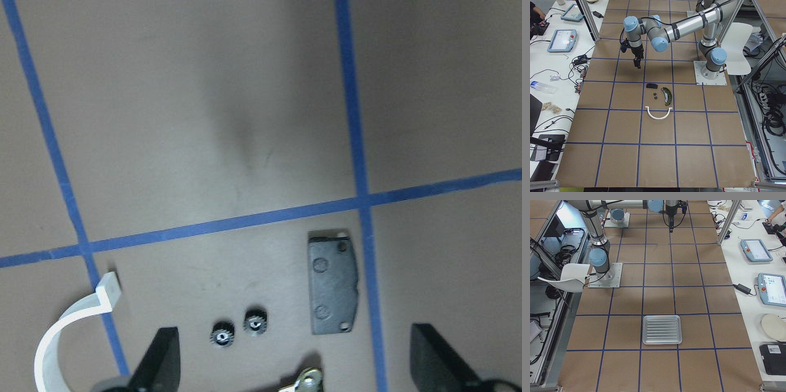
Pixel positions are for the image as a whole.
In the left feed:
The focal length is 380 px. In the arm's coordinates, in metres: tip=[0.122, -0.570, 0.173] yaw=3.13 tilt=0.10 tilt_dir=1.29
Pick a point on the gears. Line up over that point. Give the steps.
Gears: pixel (223, 335)
Where the gripper would land: (283, 222)
Gap right in the picture ≈ -0.059 m
Gap up in the picture ≈ -0.112 m
Picture right, in the arm's axes = (cos(yaw), sin(yaw)) = (cos(3.13), sin(3.13)) = (-1.000, 0.012)
Picture up, in the arm's axes = (-sin(yaw), cos(yaw)) = (-0.012, -1.000)
Move = gap right × picture right + gap up × picture up = -0.059 × (-1.000, 0.012) + (-0.112) × (-0.012, -1.000) = (0.060, 0.111) m
Target = tip + move = (0.122, -0.570) + (0.060, 0.111) = (0.182, -0.459) m
Distance to move = √(0.060² + 0.111²) = 0.126 m
Already lined up (within 0.02 m)? 0.126 ≥ 0.02, so no
